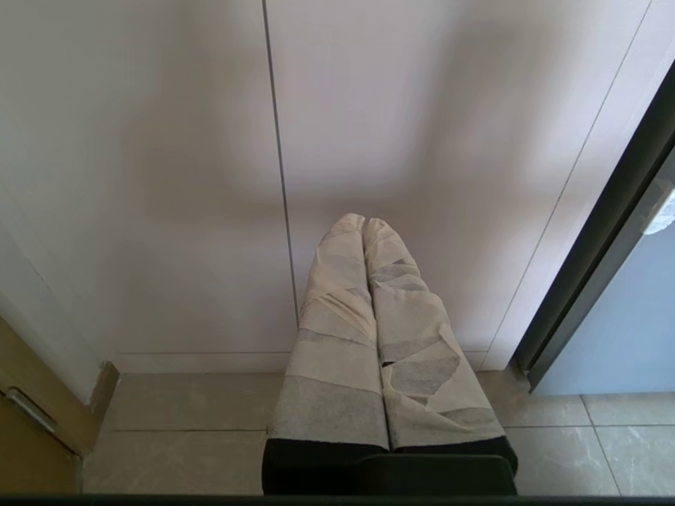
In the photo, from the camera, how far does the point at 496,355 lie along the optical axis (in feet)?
3.718

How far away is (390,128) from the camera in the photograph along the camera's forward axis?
2.173ft

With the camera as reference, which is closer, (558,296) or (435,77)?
(435,77)

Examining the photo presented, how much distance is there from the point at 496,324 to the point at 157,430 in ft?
2.652

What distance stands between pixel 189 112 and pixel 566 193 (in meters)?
0.600

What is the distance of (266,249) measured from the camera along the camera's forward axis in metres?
0.830

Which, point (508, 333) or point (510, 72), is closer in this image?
point (510, 72)

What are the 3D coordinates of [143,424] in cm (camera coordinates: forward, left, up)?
(105.1, 45.4, -39.9)

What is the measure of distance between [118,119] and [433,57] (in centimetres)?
42.9

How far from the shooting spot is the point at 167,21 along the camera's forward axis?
1.767 feet

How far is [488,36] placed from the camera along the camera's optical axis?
0.574 m

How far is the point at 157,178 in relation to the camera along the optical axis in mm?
704

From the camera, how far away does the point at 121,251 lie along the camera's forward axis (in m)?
0.812

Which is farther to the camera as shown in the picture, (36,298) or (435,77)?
(36,298)

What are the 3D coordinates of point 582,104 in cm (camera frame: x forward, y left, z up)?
(65.0, -33.6, 20.5)

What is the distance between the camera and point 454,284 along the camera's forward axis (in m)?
0.927

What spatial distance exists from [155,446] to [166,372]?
0.590 feet
